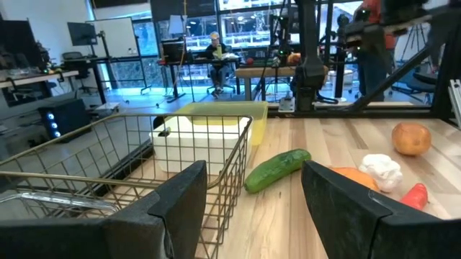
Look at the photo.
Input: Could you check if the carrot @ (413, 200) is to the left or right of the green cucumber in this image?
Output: Right
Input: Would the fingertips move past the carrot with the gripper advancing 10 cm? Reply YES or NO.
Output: NO
